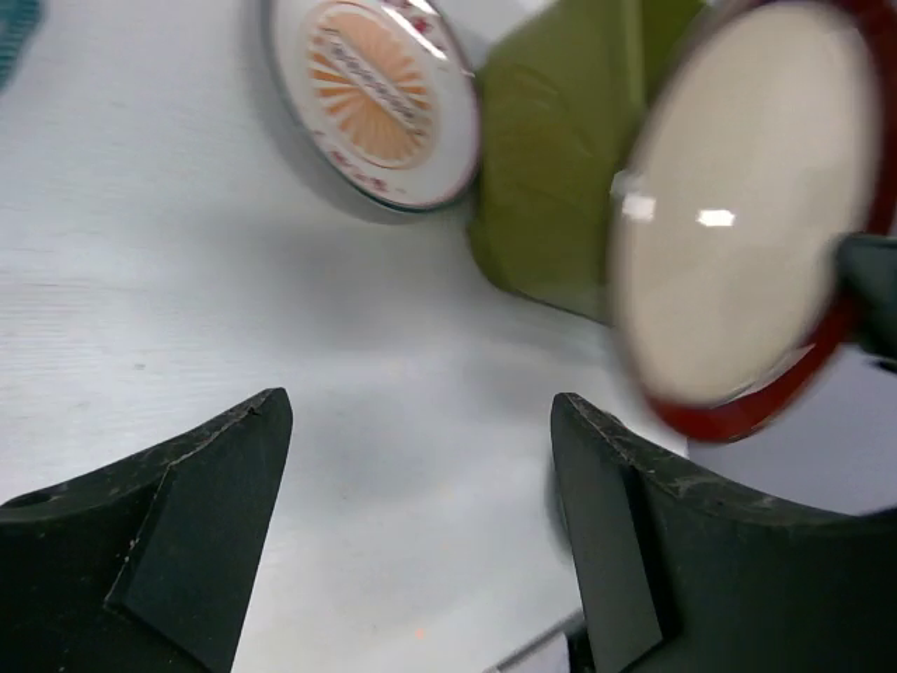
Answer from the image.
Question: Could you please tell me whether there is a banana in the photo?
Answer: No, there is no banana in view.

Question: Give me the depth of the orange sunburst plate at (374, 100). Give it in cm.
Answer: 40.6

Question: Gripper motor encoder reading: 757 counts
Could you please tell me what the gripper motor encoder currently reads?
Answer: 757 counts

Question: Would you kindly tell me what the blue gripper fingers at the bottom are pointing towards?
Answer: The gripper fingers are black, not blue.

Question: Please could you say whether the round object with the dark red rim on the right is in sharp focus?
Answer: No, it looks blurry.

